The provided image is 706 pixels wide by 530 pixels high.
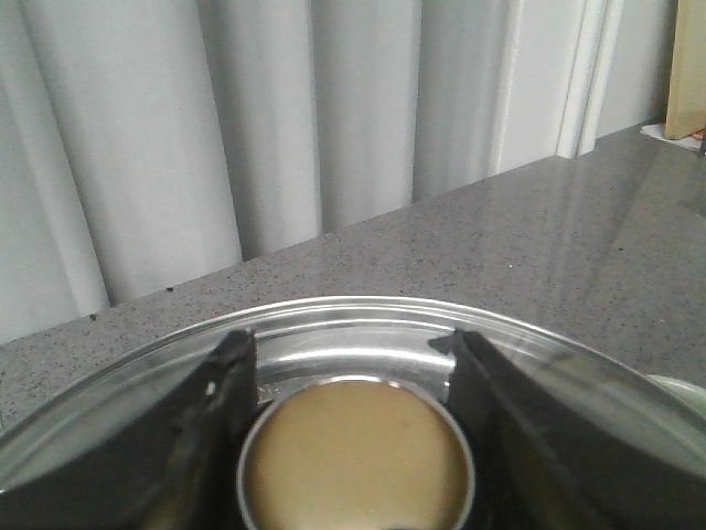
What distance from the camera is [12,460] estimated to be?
16.6 centimetres

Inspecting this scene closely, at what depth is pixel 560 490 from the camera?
0.067 meters

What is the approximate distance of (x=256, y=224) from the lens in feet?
1.826

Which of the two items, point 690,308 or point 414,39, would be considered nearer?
point 690,308

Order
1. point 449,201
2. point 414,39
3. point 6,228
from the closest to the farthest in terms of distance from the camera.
point 6,228, point 414,39, point 449,201

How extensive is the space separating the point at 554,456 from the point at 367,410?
0.036m

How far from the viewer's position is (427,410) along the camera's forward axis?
0.097 meters

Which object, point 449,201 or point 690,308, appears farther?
point 449,201

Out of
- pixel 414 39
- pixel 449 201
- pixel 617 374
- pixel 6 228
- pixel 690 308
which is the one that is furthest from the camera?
pixel 449 201

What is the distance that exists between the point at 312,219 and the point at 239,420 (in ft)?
1.599

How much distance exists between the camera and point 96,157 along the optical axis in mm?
430

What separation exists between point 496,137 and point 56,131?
51.0 cm

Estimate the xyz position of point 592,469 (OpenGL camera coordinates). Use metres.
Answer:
(0.029, -0.027, -0.066)

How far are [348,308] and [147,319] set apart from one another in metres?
0.276

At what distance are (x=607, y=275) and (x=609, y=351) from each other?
113mm

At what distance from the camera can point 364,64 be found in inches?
21.95

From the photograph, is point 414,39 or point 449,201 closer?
point 414,39

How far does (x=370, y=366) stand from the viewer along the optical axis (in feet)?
0.752

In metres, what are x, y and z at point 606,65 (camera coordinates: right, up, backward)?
(0.333, 0.233, -0.723)

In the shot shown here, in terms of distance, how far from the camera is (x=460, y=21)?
1.981ft

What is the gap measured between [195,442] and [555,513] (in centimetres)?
4.9

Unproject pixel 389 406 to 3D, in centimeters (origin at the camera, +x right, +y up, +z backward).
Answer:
(0.7, -2.9, -9.8)

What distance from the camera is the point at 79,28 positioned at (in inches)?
15.31
